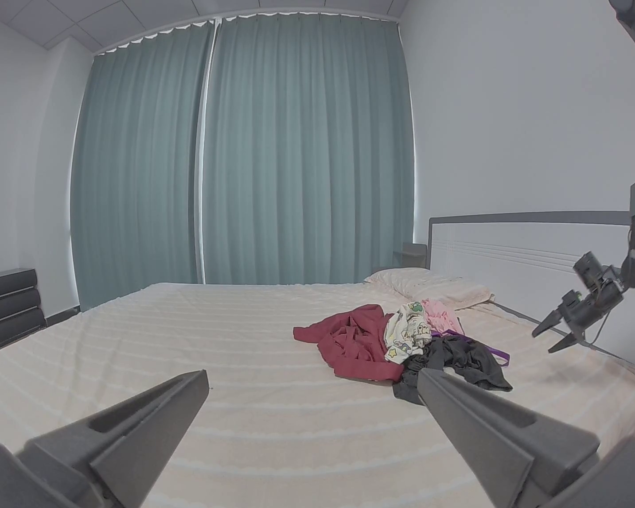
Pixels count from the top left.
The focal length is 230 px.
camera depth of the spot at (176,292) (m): 1.2
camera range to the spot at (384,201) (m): 1.9
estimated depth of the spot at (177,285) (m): 1.4
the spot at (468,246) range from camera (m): 1.2
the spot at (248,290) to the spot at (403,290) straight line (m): 0.9
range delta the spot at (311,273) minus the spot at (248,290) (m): 0.5
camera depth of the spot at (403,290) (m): 1.2
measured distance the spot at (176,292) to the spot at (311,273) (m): 1.0
